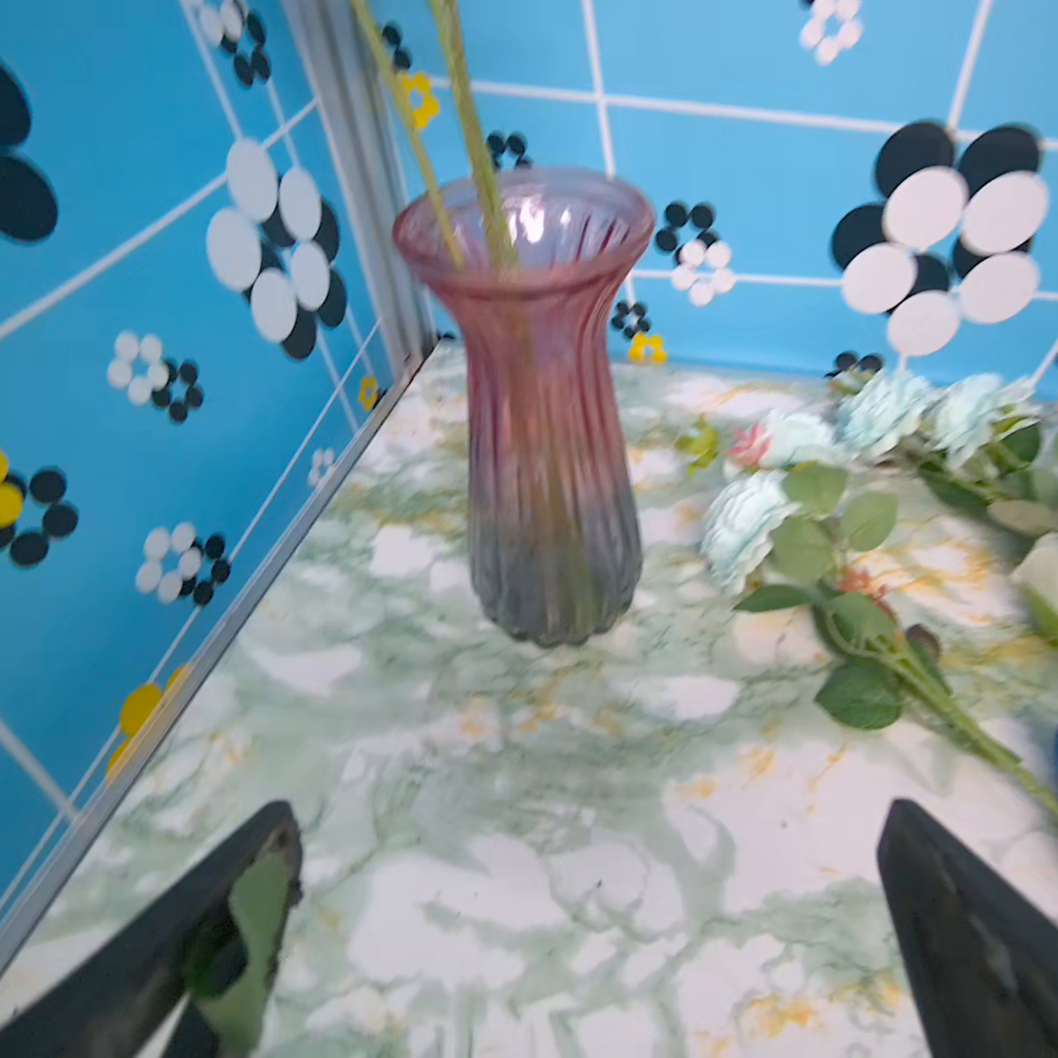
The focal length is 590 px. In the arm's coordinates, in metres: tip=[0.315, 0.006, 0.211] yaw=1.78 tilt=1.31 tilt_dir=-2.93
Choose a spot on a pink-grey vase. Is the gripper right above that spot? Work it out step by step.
Pink-grey vase: pixel (552, 512)
Going straight down, the gripper lands at: (582, 1050)
Offset right in the picture ≈ -0.013 m
Offset up in the picture ≈ 0.174 m
Picture right, in the arm's axes = (cos(yaw), sin(yaw)) = (cos(1.78), sin(1.78)) = (-0.208, 0.978)
Picture up, in the arm's axes = (-sin(yaw), cos(yaw)) = (-0.978, -0.208)
Move = offset right · picture right + offset up · picture up = -0.013 · (-0.208, 0.978) + 0.174 · (-0.978, -0.208) = (-0.167, -0.049) m
Target = tip + move = (0.315, 0.006) + (-0.167, -0.049) = (0.148, -0.043) m
Length of the move = √((-0.167)² + (-0.049)²) = 0.174 m
Lined up (within 0.02 m)? 0.174 ≥ 0.02, so no
